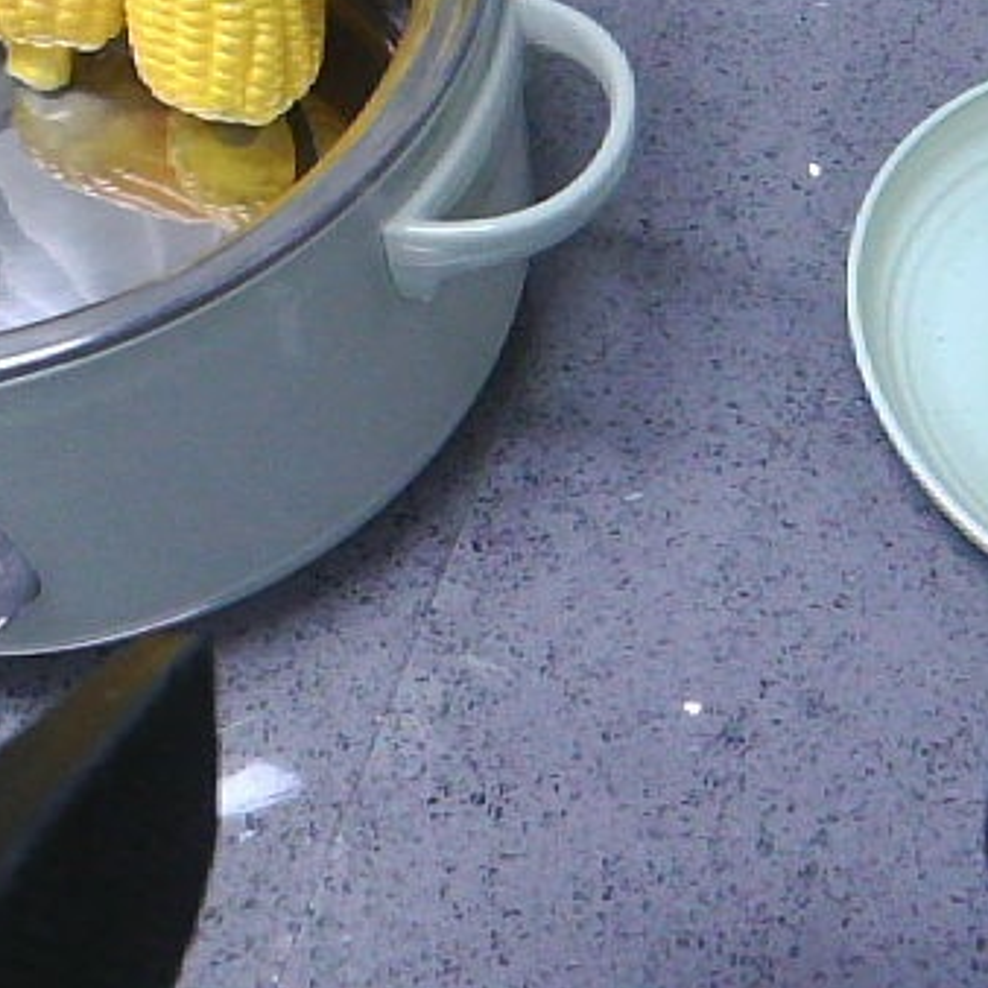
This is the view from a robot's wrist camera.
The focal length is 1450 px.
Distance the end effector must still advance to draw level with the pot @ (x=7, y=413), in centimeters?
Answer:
14.2 cm
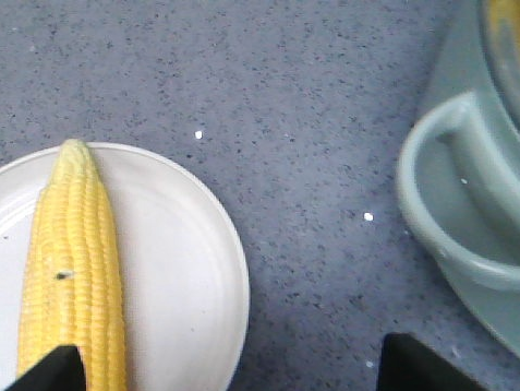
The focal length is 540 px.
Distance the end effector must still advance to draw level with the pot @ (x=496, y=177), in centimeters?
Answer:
6.7 cm
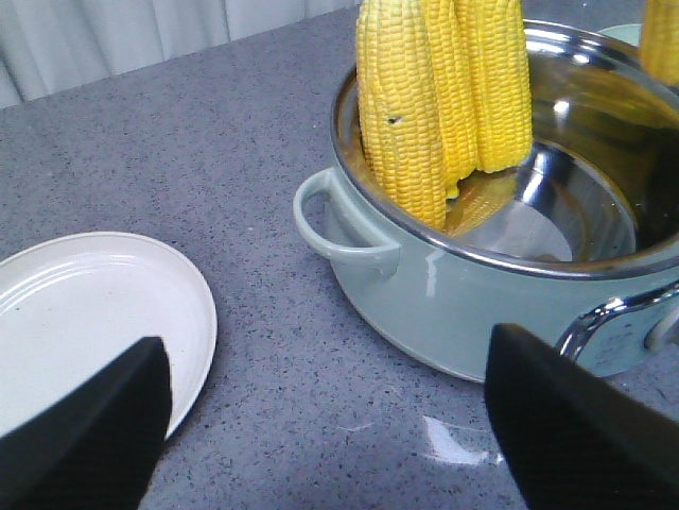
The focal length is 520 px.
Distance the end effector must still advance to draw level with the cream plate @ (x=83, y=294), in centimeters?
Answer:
25.4 cm
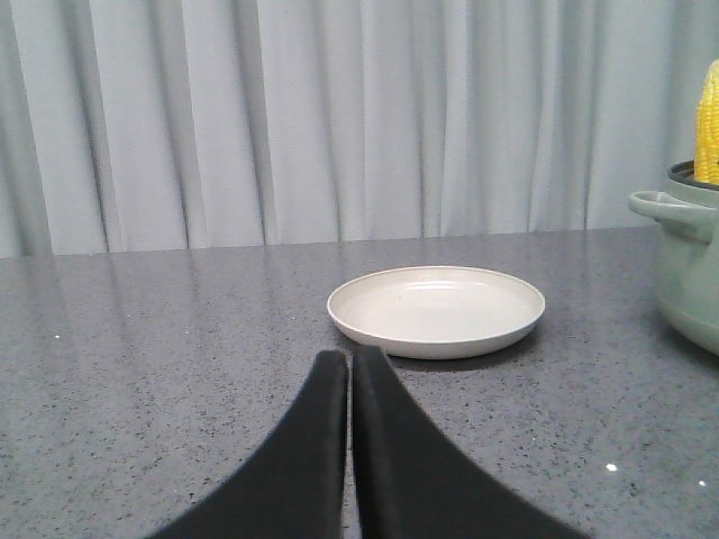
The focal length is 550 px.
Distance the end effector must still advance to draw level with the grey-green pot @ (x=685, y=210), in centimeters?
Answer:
25.7 cm
